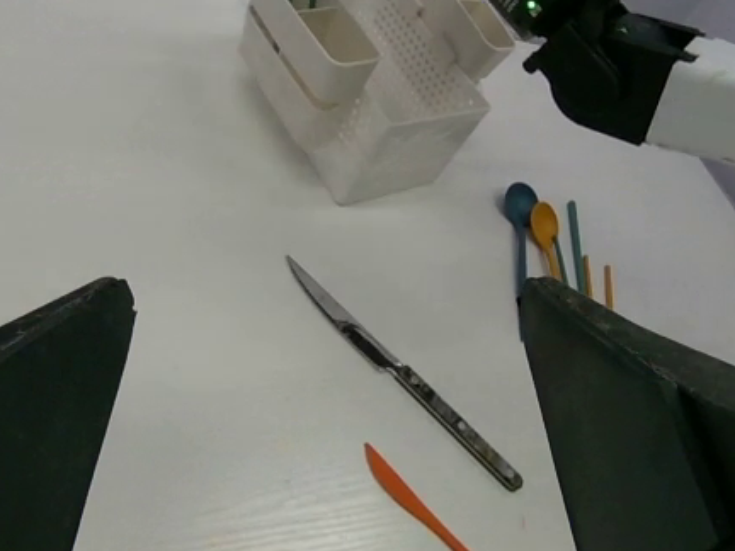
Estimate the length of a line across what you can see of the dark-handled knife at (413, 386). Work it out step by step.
True size ~ 21.6 cm
Edge pixels: (294, 276), (520, 485)
Size in pixels = sqrt((520 - 294)**2 + (485 - 276)**2) = 308 px
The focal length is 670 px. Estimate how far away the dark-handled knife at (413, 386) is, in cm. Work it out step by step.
Distance from the camera = focal length * true size / size in pixels = 670 * 21.6 / 308 = 47.0 cm
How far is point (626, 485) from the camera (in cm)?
9.2
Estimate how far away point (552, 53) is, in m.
0.388
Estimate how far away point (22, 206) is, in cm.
44.0
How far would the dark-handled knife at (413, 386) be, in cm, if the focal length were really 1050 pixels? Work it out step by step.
Distance from the camera = focal length * true size / size in pixels = 1050 * 21.6 / 308 = 73.6 cm
